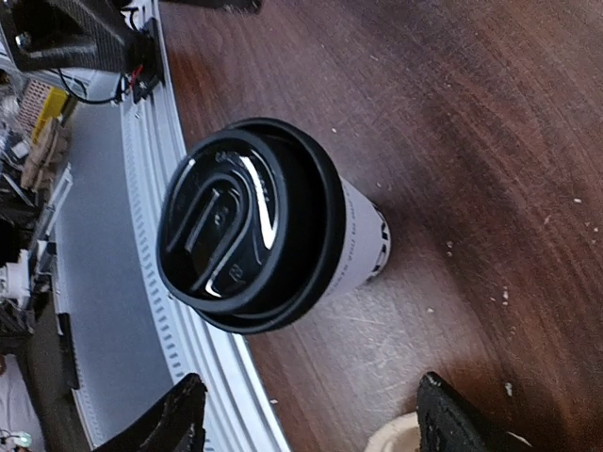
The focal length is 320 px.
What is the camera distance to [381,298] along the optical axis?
20.9cm

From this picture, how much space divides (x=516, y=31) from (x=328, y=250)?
0.727 feet

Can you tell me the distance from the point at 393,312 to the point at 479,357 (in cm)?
6.6

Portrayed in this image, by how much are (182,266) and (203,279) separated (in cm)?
1.3

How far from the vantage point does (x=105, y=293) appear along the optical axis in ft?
1.344

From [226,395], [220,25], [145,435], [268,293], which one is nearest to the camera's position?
[145,435]

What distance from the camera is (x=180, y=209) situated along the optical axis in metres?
0.127

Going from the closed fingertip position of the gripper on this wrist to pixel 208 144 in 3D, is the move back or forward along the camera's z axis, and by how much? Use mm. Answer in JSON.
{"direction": "forward", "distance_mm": 30}

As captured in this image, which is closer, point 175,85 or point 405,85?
point 405,85

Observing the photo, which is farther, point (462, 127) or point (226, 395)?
point (226, 395)

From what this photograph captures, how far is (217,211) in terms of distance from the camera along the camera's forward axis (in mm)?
120

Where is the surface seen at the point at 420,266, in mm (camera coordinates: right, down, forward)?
(74, 27, 197)

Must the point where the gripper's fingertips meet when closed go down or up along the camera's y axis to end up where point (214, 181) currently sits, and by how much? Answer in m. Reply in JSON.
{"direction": "up", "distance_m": 0.071}

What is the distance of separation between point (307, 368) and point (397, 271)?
102 millimetres

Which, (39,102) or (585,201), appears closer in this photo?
(585,201)

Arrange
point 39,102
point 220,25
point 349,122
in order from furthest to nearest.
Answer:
point 39,102 > point 220,25 > point 349,122

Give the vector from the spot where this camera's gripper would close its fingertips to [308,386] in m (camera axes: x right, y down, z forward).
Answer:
(0.000, 0.072, 0.136)

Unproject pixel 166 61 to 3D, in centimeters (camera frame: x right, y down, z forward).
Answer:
(-20.8, -24.1, 40.3)

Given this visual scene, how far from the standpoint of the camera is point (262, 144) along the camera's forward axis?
0.111 meters

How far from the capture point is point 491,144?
0.180 metres

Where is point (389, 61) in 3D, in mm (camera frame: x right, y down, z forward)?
(65, -127, 223)

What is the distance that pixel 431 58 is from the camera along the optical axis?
20.6 centimetres

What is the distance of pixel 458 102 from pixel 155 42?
475 mm

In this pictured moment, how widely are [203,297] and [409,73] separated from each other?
8.19 inches

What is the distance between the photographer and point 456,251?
18.6 centimetres

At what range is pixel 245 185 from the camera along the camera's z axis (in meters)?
0.113

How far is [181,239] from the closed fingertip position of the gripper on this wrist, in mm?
79
